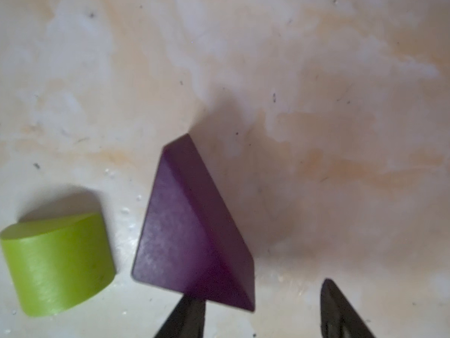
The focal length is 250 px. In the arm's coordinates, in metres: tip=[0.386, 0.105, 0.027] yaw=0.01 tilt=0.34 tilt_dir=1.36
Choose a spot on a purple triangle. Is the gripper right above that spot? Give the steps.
Purple triangle: at (192, 240)
Spot straight below the gripper: (257, 293)
Error right in the image ≈ -0.022 m
Error up in the image ≈ 0.027 m
Image right, in the arm's axes = (cos(yaw), sin(yaw)) = (cos(0.01), sin(0.01)) = (1.000, 0.010)
Image up, in the arm's axes = (-sin(yaw), cos(yaw)) = (-0.010, 1.000)
Move = error right × image right + error up × image up = -0.022 × (1.000, 0.010) + 0.027 × (-0.010, 1.000) = (-0.022, 0.027) m
Goal = tip + move = (0.386, 0.105) + (-0.022, 0.027) = (0.364, 0.132) m
Distance to move = √((-0.022)² + 0.027²) = 0.035 m
Lined up (within 0.02 m)? 0.035 ≥ 0.02, so no
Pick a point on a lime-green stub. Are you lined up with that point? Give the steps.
Lime-green stub: at (59, 262)
Spot straight below the gripper: (257, 293)
Error right in the image ≈ -0.073 m
Error up in the image ≈ 0.013 m
Image right, in the arm's axes = (cos(yaw), sin(yaw)) = (cos(0.01), sin(0.01)) = (1.000, 0.010)
Image up, in the arm's axes = (-sin(yaw), cos(yaw)) = (-0.010, 1.000)
Move = error right × image right + error up × image up = -0.073 × (1.000, 0.010) + 0.013 × (-0.010, 1.000) = (-0.073, 0.012) m
Goal = tip + move = (0.386, 0.105) + (-0.073, 0.012) = (0.313, 0.117) m
Distance to move = √((-0.073)² + 0.012²) = 0.074 m
Lined up (within 0.02 m)? 0.074 ≥ 0.02, so no
